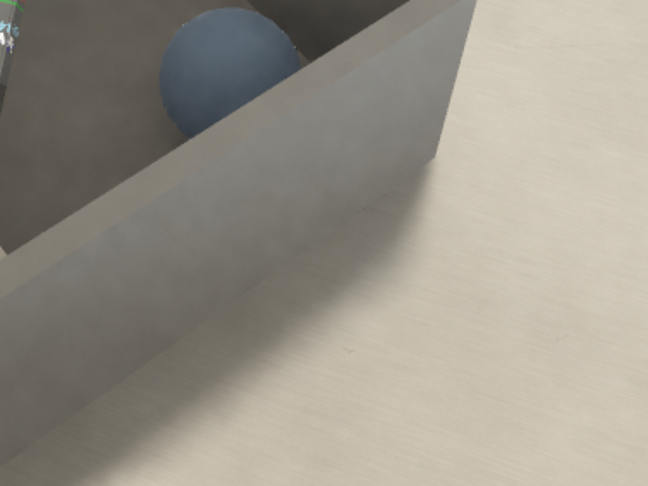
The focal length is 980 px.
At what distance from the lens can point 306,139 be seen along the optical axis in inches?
14.45

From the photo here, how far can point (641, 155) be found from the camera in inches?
19.07

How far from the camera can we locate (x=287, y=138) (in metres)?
0.355

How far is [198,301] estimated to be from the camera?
41.0 centimetres

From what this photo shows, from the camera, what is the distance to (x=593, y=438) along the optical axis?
1.368 feet

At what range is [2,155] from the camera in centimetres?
46.3

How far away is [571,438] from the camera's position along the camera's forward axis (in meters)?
0.416

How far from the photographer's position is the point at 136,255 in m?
0.342
